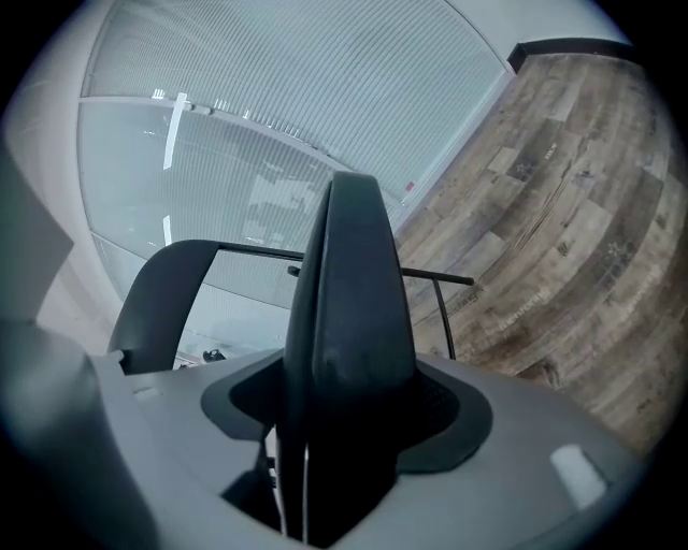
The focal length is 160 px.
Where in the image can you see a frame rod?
(430, 275)

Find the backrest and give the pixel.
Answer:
(149, 301)

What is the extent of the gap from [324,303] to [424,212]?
2.889ft

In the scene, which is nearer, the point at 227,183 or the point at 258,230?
the point at 227,183

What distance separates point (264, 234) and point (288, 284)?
429mm

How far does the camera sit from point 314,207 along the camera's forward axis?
846 mm

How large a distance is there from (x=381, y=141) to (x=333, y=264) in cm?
83.8

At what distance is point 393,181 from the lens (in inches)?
30.01

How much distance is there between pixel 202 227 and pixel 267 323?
108.8cm

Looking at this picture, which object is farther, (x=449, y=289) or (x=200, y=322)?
(x=200, y=322)

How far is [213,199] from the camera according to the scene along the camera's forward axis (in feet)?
2.375

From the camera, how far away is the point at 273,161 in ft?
2.178

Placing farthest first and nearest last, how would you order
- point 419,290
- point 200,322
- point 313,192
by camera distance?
point 200,322, point 313,192, point 419,290

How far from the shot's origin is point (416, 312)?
646 millimetres

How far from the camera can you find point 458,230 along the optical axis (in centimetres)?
57.7

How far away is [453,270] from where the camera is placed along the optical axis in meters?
0.559

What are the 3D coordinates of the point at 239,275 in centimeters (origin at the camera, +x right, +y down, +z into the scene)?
(-78.2, 1.6, 109.1)

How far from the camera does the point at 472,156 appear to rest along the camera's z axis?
0.559 m

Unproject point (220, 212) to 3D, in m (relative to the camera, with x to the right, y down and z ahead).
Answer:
(-0.716, -0.357, 0.780)
